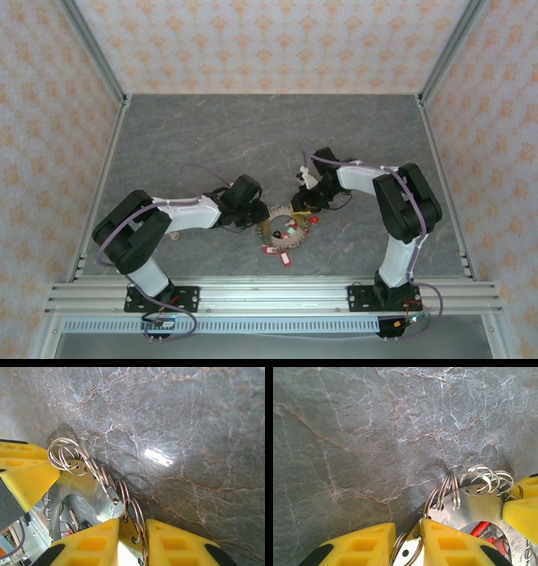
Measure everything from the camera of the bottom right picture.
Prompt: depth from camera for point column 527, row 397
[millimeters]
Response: It's about 131 millimeters away.

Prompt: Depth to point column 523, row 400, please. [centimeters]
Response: Maybe 13.0 centimeters.

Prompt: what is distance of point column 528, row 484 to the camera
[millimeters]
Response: Looks like 142 millimeters.

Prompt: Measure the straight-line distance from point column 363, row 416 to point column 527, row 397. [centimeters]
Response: roughly 13.8 centimeters

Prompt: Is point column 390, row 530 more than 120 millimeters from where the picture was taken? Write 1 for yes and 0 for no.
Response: 0

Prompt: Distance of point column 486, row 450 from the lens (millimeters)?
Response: About 120 millimeters from the camera.

